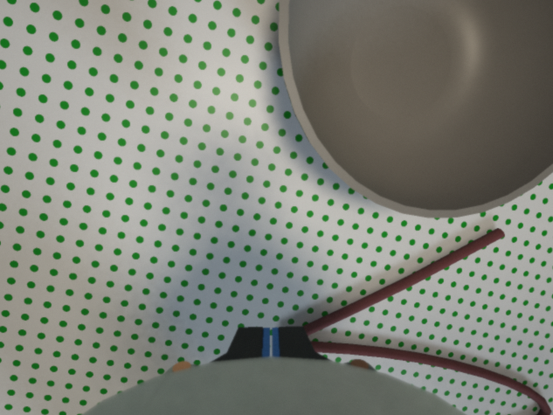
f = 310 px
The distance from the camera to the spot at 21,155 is 13 cm.
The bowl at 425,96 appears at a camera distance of 15 cm.
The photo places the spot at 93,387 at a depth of 16 cm.
